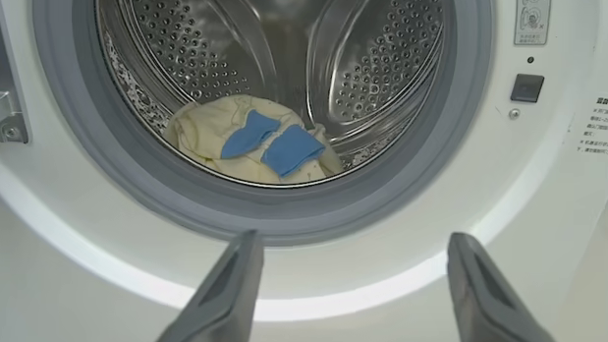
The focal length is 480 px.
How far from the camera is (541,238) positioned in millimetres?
402

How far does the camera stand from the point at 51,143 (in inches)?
15.52

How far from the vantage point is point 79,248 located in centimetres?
43.8

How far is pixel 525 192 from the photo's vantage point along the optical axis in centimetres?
38.5

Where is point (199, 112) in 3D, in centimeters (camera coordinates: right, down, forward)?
(-12.1, -6.9, 58.7)

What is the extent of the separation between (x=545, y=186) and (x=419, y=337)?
200mm

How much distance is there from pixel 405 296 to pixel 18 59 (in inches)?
14.47

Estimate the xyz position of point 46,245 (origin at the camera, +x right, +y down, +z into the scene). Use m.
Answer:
(-0.215, 0.063, 0.424)

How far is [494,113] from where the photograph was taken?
0.366 m

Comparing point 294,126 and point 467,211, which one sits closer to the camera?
point 467,211

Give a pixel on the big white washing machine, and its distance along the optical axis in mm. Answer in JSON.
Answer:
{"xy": [51, 296], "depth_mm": 456}

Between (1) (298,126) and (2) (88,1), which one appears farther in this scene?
(1) (298,126)

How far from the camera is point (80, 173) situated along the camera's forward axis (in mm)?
408

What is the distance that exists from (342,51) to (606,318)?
655mm

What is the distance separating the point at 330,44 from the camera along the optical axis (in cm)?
64.8

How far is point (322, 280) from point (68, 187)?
235 mm

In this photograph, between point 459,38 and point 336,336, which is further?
point 336,336

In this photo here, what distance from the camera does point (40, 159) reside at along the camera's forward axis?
0.402 meters
